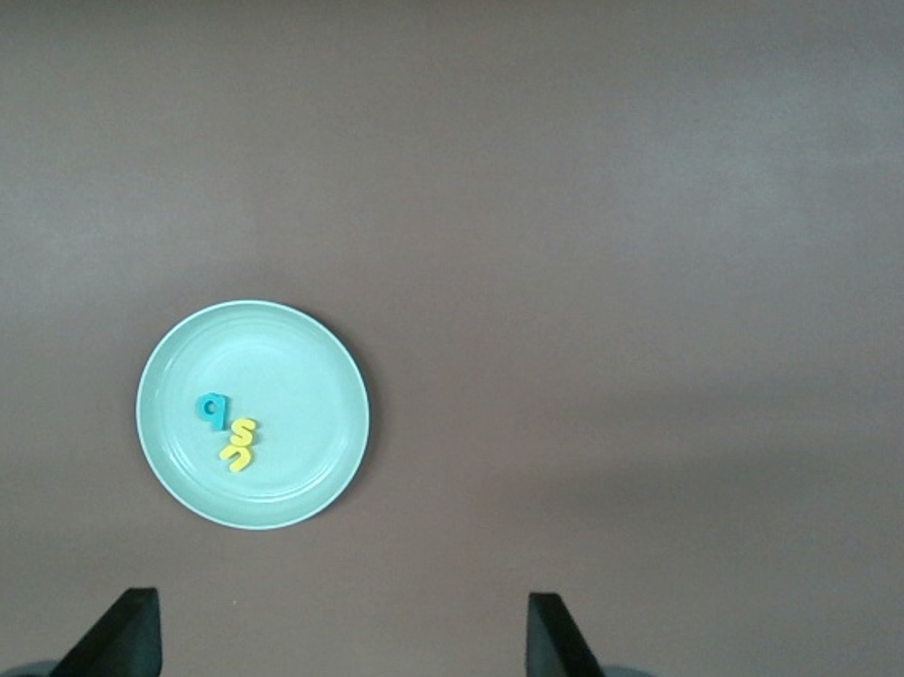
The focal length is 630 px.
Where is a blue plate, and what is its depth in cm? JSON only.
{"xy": [287, 375], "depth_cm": 54.5}
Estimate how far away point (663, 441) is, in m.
0.554
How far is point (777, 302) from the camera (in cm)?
53.4
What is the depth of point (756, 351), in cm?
54.1
